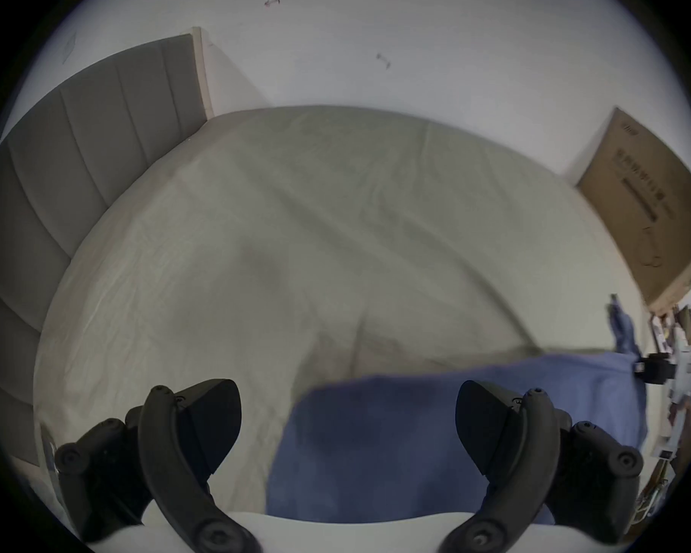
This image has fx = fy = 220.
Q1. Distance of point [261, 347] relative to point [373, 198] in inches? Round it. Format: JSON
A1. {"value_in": 8}

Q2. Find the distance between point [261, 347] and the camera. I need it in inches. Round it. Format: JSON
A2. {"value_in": 5}

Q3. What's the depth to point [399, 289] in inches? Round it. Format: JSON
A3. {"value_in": 7}

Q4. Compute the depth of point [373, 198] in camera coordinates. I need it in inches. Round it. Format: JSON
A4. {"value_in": 9}

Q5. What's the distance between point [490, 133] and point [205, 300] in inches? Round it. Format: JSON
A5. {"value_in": 33}

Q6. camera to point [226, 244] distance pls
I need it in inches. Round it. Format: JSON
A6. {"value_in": 7}

